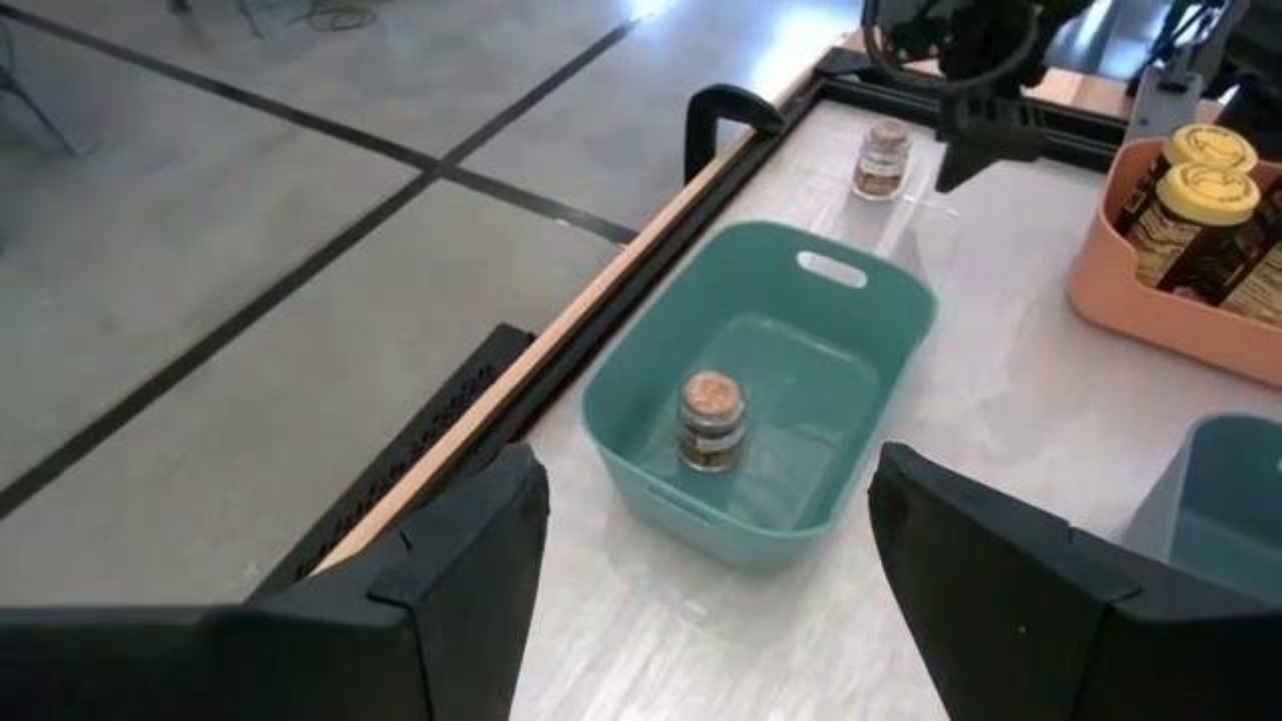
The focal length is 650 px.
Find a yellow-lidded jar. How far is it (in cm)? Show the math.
Pixel: (1204, 203)
Edges: (1154, 191), (1215, 248)
Span in pixels = √((1215 - 1154)² + (248 - 191)²) = 83 px
Actual span ≈ 5.1 cm
Depth = focal length × actual span / span in pixels = 650 × 5.1 / 83 = 39.9 cm
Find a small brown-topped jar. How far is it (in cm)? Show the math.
Pixel: (710, 409)
Edges: (680, 421), (744, 421)
Span in pixels = 744 - 680 = 64 px
Actual span ≈ 3.6 cm
Depth = focal length × actual span / span in pixels = 650 × 3.6 / 64 = 36.6 cm
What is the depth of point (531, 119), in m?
2.288
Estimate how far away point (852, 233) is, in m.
0.540
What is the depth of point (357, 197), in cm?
202.5
